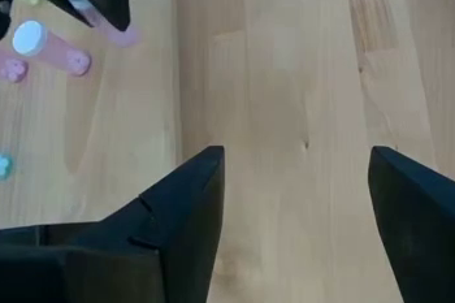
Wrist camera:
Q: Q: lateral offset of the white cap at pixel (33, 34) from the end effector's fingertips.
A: left by 0.180 meters
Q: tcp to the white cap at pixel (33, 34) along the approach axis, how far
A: 0.215 meters
